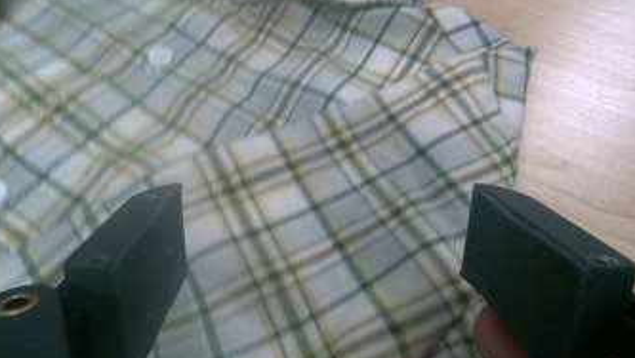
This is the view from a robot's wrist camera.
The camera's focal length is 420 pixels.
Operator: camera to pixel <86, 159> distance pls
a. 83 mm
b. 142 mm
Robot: b. 142 mm
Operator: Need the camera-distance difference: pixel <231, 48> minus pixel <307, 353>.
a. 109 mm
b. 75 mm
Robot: b. 75 mm
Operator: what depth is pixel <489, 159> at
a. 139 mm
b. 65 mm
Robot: a. 139 mm
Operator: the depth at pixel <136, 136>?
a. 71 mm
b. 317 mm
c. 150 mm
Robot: c. 150 mm
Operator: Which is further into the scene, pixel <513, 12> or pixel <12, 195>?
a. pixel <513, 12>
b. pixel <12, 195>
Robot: a. pixel <513, 12>
